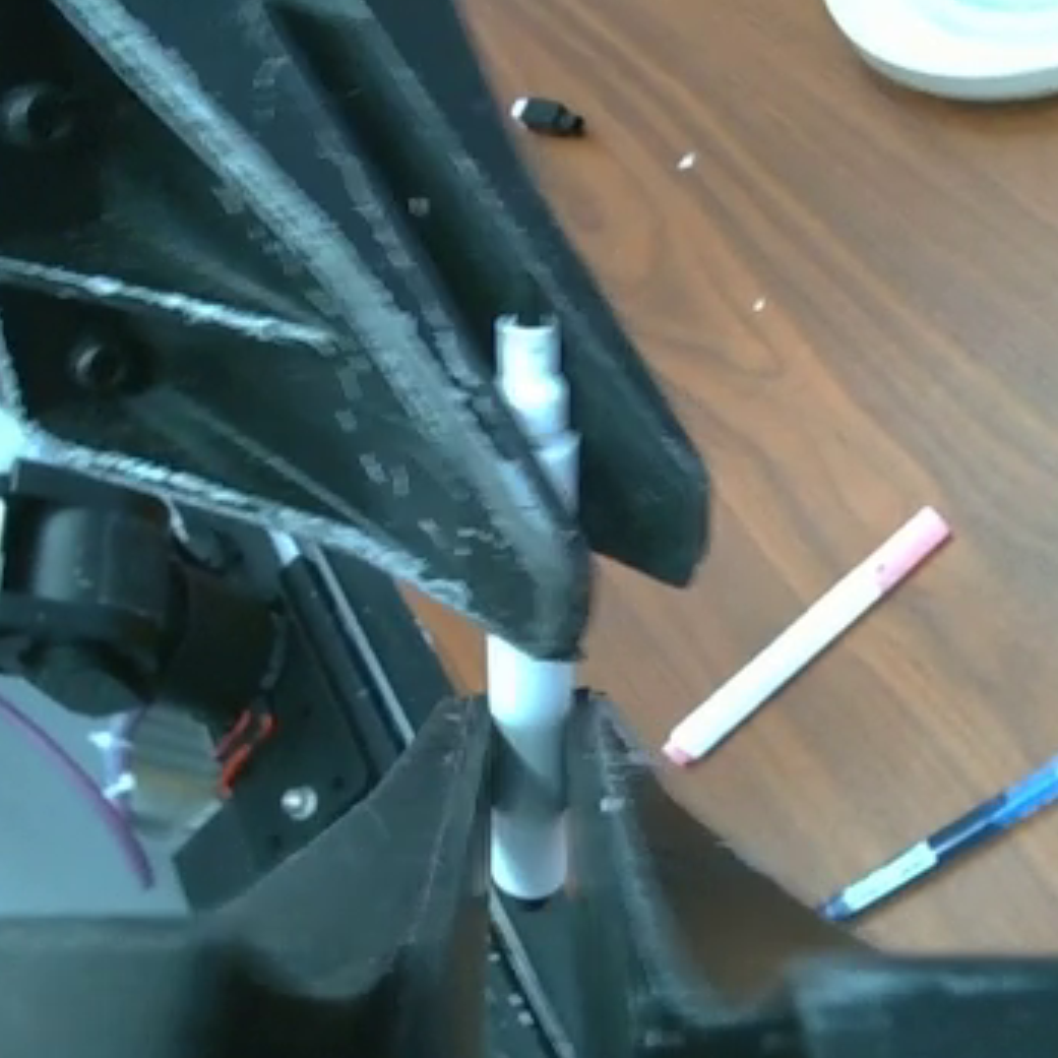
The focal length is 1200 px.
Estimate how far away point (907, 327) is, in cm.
43.1
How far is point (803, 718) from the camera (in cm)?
40.7
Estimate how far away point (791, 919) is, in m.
0.083
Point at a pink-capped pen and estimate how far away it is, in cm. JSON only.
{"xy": [852, 599], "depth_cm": 40.4}
